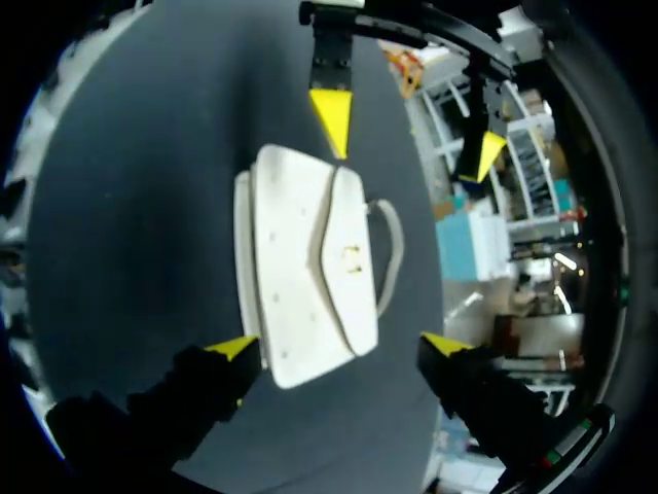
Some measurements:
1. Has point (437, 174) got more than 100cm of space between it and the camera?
Yes
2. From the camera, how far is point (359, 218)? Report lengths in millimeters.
Around 227mm
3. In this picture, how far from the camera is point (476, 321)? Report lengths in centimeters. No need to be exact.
Around 297cm
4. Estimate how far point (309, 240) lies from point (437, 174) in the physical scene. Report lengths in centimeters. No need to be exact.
Around 271cm
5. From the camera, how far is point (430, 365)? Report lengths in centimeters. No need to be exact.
Around 9cm
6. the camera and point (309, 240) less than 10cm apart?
No
